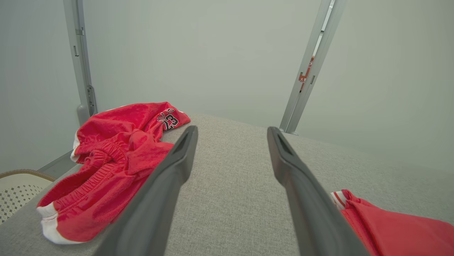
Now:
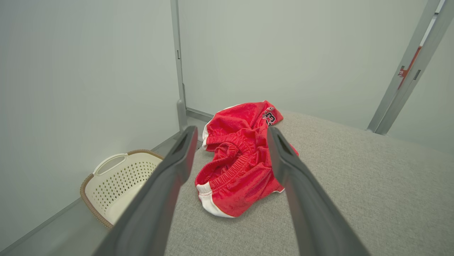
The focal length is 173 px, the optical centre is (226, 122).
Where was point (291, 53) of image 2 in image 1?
[208, 57]
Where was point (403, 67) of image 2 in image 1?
[302, 73]
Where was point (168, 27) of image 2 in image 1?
[59, 19]
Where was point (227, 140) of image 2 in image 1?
[97, 147]
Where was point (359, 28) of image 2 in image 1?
[264, 37]
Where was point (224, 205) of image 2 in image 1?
[67, 229]
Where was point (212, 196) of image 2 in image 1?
[57, 220]
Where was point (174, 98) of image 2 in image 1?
[73, 102]
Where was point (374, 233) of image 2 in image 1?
[250, 232]
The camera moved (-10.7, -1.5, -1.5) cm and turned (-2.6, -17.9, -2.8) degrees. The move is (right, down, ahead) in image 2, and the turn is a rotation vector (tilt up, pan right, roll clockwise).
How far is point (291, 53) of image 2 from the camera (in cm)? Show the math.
Same point in image 1: (208, 57)
Lens distortion: small
Corrected for the turn = (208, 57) rotated by (2.6, 17.9, 2.8) degrees = (266, 47)
Parallax in x = 266 - 291 = -25 px
Pixels from centre = 266 - 226 = 40 px
Depth = (focal length · move right - pixels from centre · move ahead) / parallax = (173 · (-10.7) - 40 · (-1.5)) / (-25) = (-1851.1 - (-60)) / (-25) = -1791.1 / (-25) = 71.6 cm
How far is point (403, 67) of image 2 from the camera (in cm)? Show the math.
Same point in image 1: (302, 73)
Lens distortion: too large to triangulate
Depth by eye ≈ 57.4 cm
